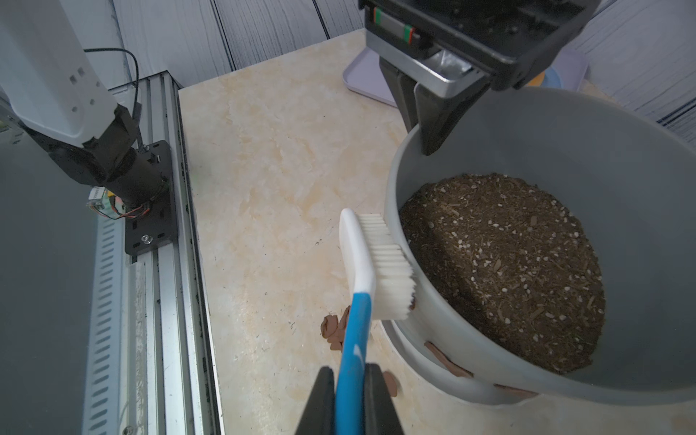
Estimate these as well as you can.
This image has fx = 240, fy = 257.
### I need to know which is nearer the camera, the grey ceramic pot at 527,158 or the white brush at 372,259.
the white brush

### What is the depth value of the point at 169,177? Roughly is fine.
40 centimeters

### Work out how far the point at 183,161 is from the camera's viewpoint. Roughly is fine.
44 centimeters

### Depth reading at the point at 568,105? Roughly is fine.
18 centimeters

